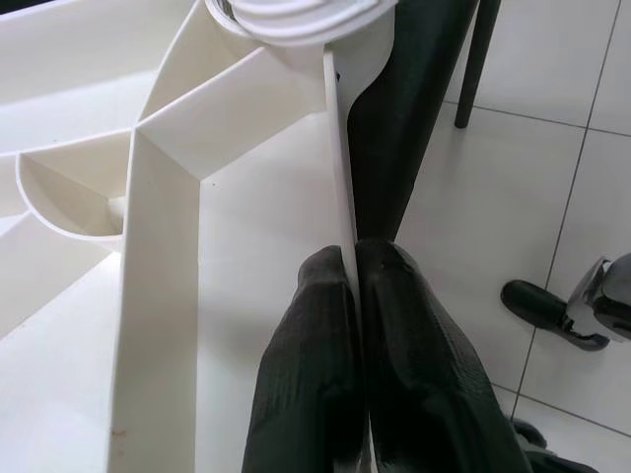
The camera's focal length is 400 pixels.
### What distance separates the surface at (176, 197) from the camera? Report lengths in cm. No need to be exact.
15

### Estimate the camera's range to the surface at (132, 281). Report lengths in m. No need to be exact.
0.12

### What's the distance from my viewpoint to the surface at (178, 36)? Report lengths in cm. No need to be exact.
16

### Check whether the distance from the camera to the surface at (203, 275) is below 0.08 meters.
No.

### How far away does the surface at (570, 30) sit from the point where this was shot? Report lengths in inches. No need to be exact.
34

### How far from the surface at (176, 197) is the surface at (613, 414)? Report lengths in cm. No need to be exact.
78

